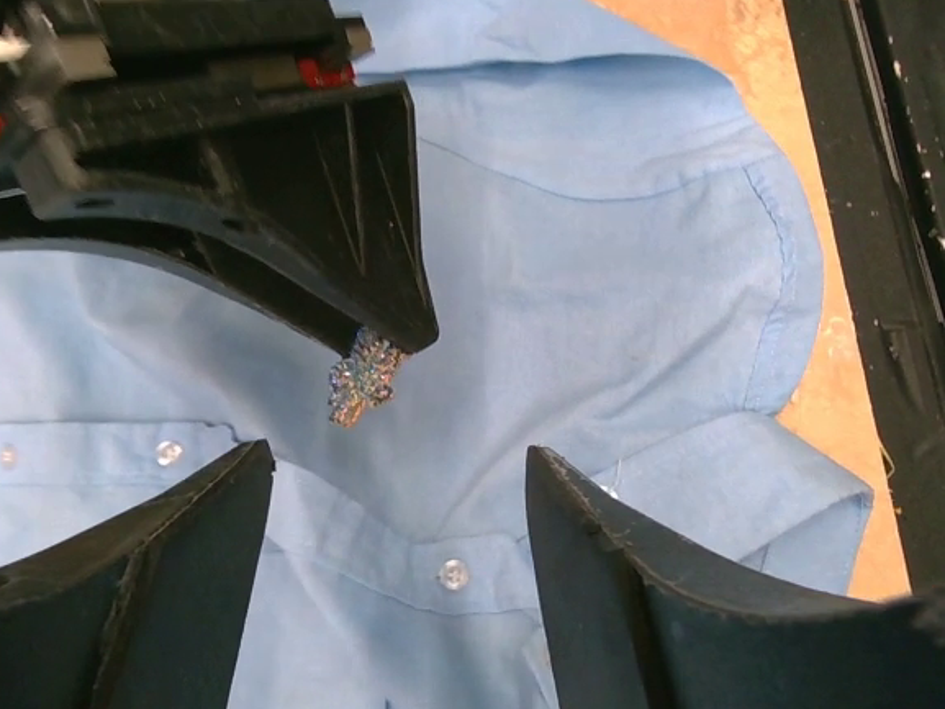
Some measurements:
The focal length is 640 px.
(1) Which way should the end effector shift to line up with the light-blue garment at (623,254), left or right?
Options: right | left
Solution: right
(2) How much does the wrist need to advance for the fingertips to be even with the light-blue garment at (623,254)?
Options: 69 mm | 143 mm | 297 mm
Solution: 143 mm
